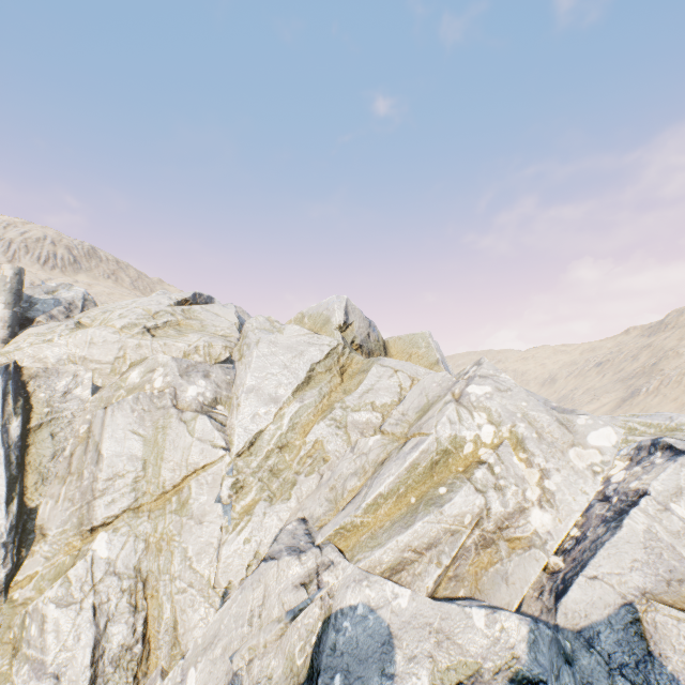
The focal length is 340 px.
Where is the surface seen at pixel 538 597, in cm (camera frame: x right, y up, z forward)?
(398, -517, 694)

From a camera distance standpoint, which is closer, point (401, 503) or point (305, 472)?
point (401, 503)

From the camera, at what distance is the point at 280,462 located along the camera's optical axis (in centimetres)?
1376

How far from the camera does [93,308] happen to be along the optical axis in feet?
75.8

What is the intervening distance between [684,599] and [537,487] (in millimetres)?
2745

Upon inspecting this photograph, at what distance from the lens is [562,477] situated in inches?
312

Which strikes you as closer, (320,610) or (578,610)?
(578,610)

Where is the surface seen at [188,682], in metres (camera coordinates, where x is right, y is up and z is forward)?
(-3.56, -7.88, 7.94)

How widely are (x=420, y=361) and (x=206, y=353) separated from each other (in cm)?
1301

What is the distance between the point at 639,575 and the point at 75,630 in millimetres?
15682

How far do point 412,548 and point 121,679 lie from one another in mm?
10300

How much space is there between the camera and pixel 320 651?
6.66 meters

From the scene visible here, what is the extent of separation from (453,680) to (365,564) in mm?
2753

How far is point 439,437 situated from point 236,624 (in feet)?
22.7

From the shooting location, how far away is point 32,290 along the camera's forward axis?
22.7 metres

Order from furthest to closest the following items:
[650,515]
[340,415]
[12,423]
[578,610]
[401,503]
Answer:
[12,423], [340,415], [401,503], [650,515], [578,610]

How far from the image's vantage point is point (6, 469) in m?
15.1

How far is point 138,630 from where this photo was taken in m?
11.0

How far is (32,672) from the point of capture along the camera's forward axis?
1093cm

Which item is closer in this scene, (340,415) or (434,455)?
(434,455)

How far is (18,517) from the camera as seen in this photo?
1457 cm

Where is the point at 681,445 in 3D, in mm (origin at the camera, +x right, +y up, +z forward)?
(8067, -2460, 8156)

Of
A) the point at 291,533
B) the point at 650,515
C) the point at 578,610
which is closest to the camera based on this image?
the point at 578,610
